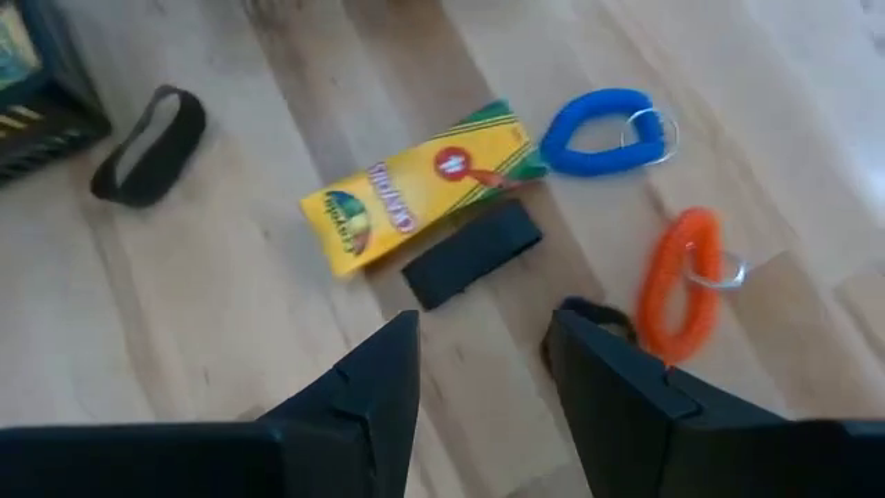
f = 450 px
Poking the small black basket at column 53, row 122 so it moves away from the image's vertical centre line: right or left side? right
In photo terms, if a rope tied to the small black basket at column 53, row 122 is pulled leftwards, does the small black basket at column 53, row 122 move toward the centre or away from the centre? away from the centre
